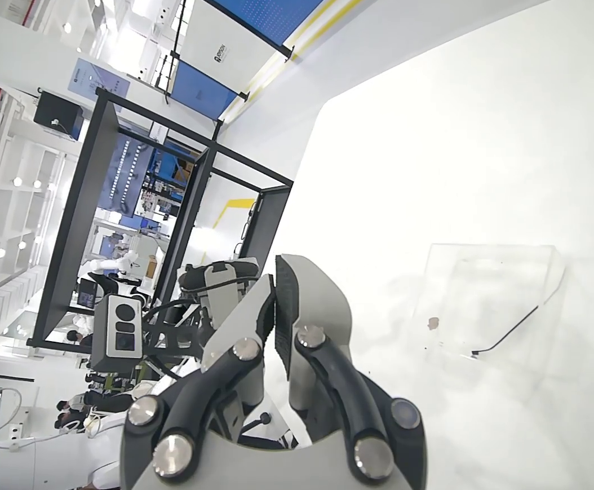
**What is the direct line distance between the surface at (42, 391) and the surface at (45, 107)?**
The distance is about 326 cm.

**Find the distance between the surface at (42, 391) and the camera.**
About 301 cm from the camera.

**At what distance from the camera does the surface at (151, 428) appear?**
Looks like 6 cm.

**Compute the depth of the surface at (142, 42) in camera coordinates.**
421 cm.

